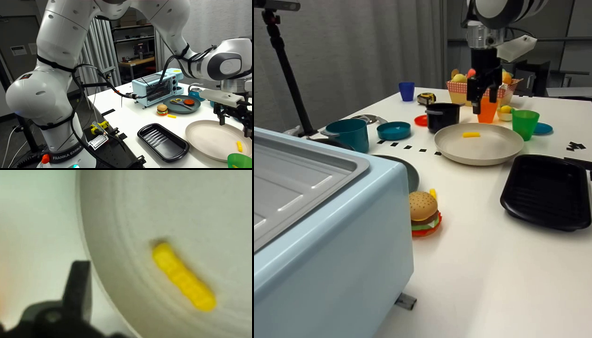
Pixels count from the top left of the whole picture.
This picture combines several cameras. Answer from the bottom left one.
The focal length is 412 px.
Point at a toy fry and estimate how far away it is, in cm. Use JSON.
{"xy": [185, 277], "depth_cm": 25.6}
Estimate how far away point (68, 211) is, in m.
0.27
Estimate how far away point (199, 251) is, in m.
0.26
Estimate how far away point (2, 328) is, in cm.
11.2
